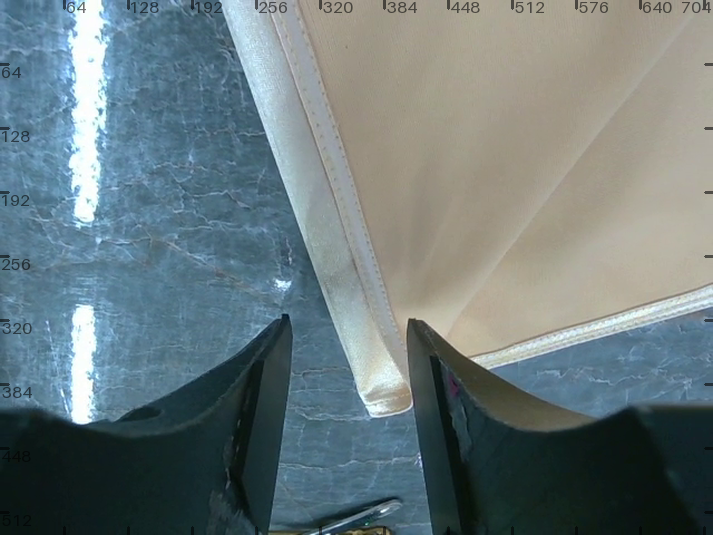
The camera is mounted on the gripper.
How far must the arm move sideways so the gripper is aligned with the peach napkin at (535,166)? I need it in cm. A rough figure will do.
Right by 7 centimetres.
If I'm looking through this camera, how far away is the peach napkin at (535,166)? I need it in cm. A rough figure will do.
~15 centimetres.
